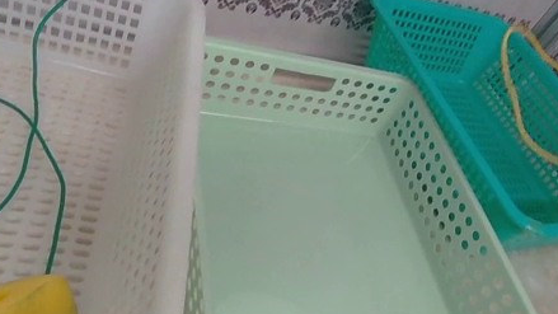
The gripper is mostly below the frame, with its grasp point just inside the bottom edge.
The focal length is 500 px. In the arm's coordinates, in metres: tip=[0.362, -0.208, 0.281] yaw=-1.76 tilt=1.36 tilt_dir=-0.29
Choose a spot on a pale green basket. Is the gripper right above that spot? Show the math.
Pale green basket: at (357, 295)
Going straight down, the gripper lands: below the image
Error right in the image: about 0.153 m
Error up in the image: about 0.181 m
Image right, in the arm's axes = (cos(yaw), sin(yaw)) = (cos(-1.76), sin(-1.76)) = (-0.188, -0.982)
Image up, in the arm's axes = (-sin(yaw), cos(yaw)) = (0.982, -0.188)
Move = error right * image right + error up * image up = 0.153 * (-0.188, -0.982) + 0.181 * (0.982, -0.188) = (0.149, -0.184) m
New position = tip + move = (0.362, -0.208) + (0.149, -0.184) = (0.511, -0.392) m
Distance to move = sqrt(0.149^2 + (-0.184)^2) = 0.237 m
Lined up (within 0.02 m)? 0.237 >= 0.02, so no
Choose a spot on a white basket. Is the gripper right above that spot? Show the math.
White basket: at (122, 47)
Going straight down, the gripper lands: below the image
Error right in the image: about -0.101 m
Error up in the image: about 0.343 m
Image right, in the arm's axes = (cos(yaw), sin(yaw)) = (cos(-1.76), sin(-1.76)) = (-0.188, -0.982)
Image up, in the arm's axes = (-sin(yaw), cos(yaw)) = (0.982, -0.188)
Move = error right * image right + error up * image up = -0.101 * (-0.188, -0.982) + 0.343 * (0.982, -0.188) = (0.356, 0.035) m
New position = tip + move = (0.362, -0.208) + (0.356, 0.035) = (0.718, -0.173) m
Distance to move = sqrt(0.356^2 + 0.035^2) = 0.358 m
Lined up (within 0.02 m)? 0.358 >= 0.02, so no
